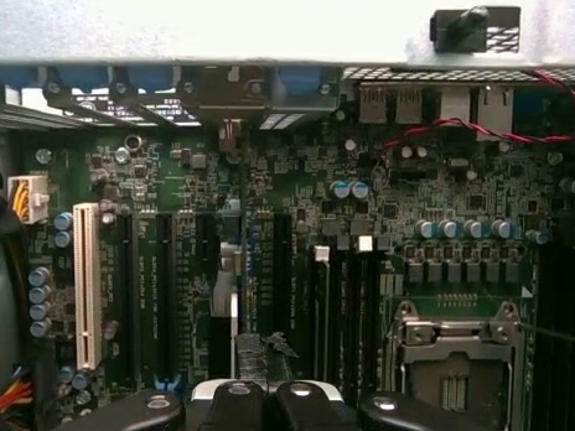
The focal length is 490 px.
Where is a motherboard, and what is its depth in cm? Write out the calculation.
Location: (372, 235)
Edges: (30, 242), (537, 261)
Size in pixels = √((537 - 30)² + (261 - 242)²) = 507 px
Actual size ≈ 27.3 cm
Distance = focal length · actual size / size in pixels = 490 · 27.3 / 507 = 26.4 cm
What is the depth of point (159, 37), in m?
0.10
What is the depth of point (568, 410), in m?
0.27
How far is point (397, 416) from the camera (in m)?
0.10
